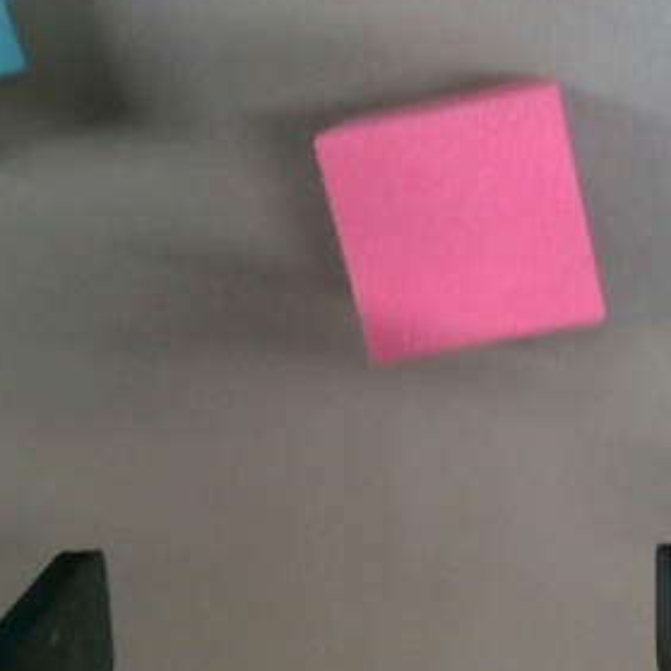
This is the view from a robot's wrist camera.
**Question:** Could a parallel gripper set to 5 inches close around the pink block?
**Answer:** Yep.

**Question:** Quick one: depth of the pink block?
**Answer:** Approx. 8.7 inches.

